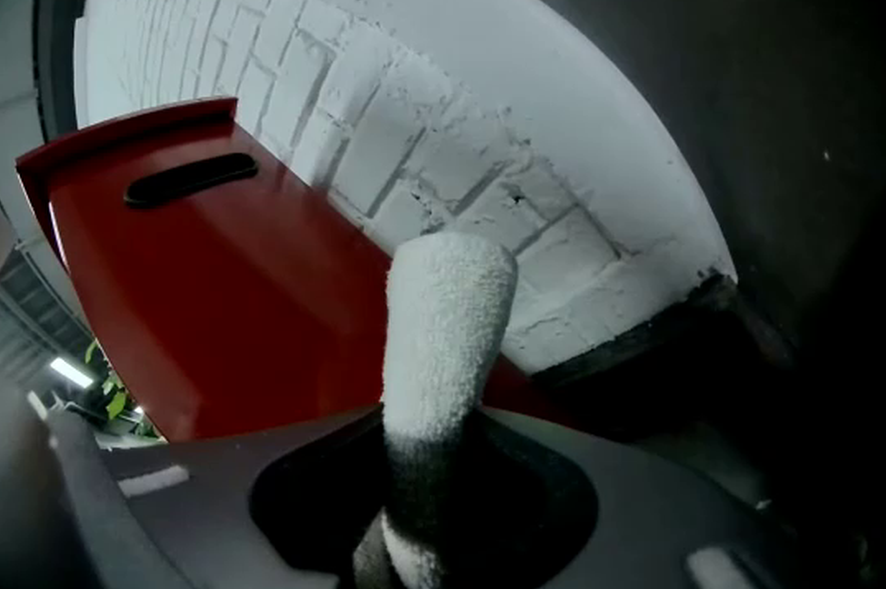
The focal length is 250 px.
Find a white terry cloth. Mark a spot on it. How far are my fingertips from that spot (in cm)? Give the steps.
Where the fingertips would meet: pixel (417, 400), depth: about 10.7 cm
White terry cloth: pixel (453, 283), depth: about 8.7 cm
Forward = object depth - fingertip depth = 8.7 - 10.7 = -2.0 cm
Right of the fingertips: about 1.4 cm
Down from the fingertips: about -5.3 cm
Straight-line distance = sqrt(forward^2 + right^2 + down^2) = sqrt((-2.0)^2 + 1.4^2 + (-5.3)^2) = 5.8 cm
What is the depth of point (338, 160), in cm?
23.0
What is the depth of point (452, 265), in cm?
8.8
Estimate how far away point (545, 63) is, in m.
0.123
